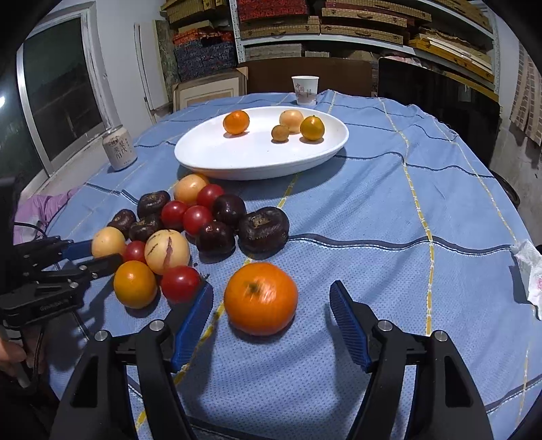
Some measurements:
Along the camera's viewing axis, pixel (415, 79) is 173 cm out.
From the viewpoint of this photo, pixel (335, 224) is 18 cm away.
From where the picture was taken, pixel (363, 241) is about 17 cm away.
